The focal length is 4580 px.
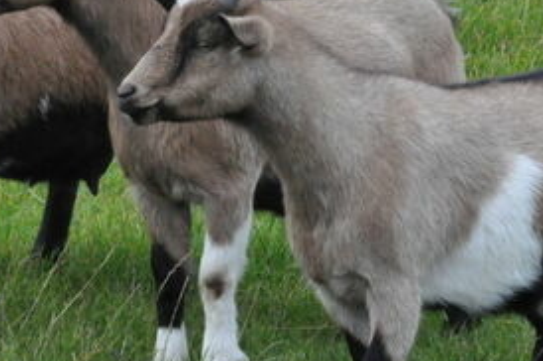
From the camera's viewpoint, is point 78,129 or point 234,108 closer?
point 234,108

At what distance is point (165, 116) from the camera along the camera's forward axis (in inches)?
497

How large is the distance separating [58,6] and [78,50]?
142 cm

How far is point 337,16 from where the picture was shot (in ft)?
51.6

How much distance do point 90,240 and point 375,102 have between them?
175 inches

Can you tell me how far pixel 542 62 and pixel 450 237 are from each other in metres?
7.38

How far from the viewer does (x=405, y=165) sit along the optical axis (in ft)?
42.6

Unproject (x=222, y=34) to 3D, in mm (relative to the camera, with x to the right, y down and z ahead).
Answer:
(-134, -401, 12621)

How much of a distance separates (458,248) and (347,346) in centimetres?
102

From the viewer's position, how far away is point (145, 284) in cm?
1650

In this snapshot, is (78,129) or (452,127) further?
(78,129)

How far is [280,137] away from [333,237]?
13.0 inches

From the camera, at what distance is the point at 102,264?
1665 cm

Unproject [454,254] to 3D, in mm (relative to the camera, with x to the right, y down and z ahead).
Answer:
(525, 213, 13146)

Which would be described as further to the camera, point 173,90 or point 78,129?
point 78,129

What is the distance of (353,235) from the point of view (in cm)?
1284

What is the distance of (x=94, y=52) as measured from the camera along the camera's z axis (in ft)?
49.2

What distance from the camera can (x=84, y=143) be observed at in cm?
1616

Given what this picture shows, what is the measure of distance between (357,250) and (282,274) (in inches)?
160

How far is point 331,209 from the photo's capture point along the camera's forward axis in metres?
12.9

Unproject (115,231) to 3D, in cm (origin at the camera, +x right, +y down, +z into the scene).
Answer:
(-60, 19, 1767)
